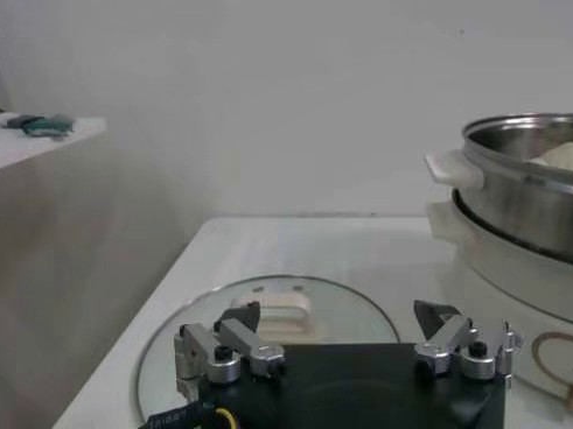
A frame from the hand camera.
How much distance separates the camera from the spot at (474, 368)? Roughly 14.5 cm
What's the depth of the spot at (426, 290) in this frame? Roughly 50.4 cm
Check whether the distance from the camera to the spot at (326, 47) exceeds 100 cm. Nope
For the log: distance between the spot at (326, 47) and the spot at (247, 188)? Roughly 28.6 cm
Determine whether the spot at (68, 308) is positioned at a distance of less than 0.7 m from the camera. Nope
